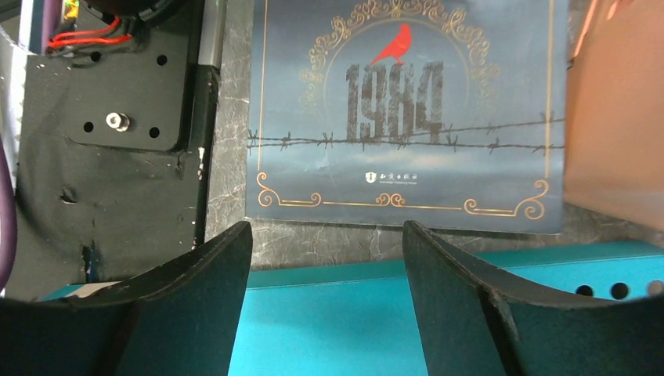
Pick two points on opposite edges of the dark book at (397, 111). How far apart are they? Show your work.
True size ≈ 14.4 cm
Endpoints: (250, 106), (563, 117)
Apparent size = √((563 − 250)² + (117 − 106)²) = 313 px
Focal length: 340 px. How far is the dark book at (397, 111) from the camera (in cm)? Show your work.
Depth = focal length × true size ÷ apparent size = 340 × 14.4 ÷ 313 = 15.6 cm
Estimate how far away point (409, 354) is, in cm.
15.9
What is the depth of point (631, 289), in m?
0.15
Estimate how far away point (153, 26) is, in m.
0.18
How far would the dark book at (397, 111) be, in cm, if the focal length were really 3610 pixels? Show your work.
Depth = focal length × true size ÷ apparent size = 3610 × 14.4 ÷ 313 = 166.1 cm
